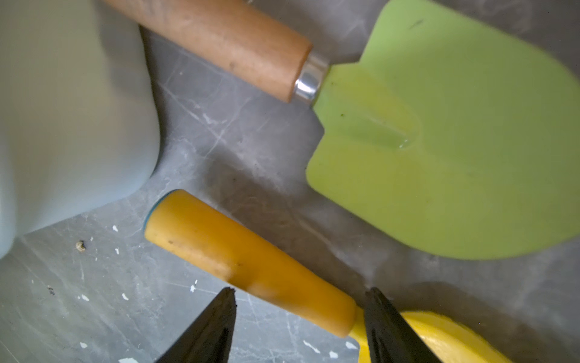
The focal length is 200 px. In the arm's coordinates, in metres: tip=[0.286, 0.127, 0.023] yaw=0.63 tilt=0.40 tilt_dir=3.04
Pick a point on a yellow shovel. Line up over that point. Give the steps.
Yellow shovel: at (245, 260)
Where the gripper would land: (294, 298)
Offset right in the image ~ -0.020 m
Offset up in the image ~ 0.021 m
Image right, in the arm's axes = (cos(yaw), sin(yaw)) = (cos(0.63), sin(0.63)) = (0.808, 0.589)
Image up, in the arm's axes = (-sin(yaw), cos(yaw)) = (-0.589, 0.808)
Move = offset right * image right + offset up * image up = -0.020 * (0.808, 0.589) + 0.021 * (-0.589, 0.808) = (-0.029, 0.005) m
New position = tip + move = (0.286, 0.127) + (-0.029, 0.005) = (0.257, 0.132) m
Distance to move = sqrt((-0.029)**2 + 0.005**2) = 0.029 m
Lined up already (within 0.02 m)? 0.029 >= 0.02, so no
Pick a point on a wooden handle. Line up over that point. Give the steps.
Wooden handle: at (242, 50)
Where the gripper would land: (294, 298)
Offset right in the image ~ -0.018 m
Offset up in the image ~ 0.097 m
Image right, in the arm's axes = (cos(yaw), sin(yaw)) = (cos(0.63), sin(0.63)) = (0.808, 0.589)
Image up, in the arm's axes = (-sin(yaw), cos(yaw)) = (-0.589, 0.808)
Move = offset right * image right + offset up * image up = -0.018 * (0.808, 0.589) + 0.097 * (-0.589, 0.808) = (-0.072, 0.068) m
New position = tip + move = (0.286, 0.127) + (-0.072, 0.068) = (0.214, 0.195) m
Distance to move = sqrt((-0.072)**2 + 0.068**2) = 0.099 m
Lined up already (within 0.02 m)? 0.099 >= 0.02, so no
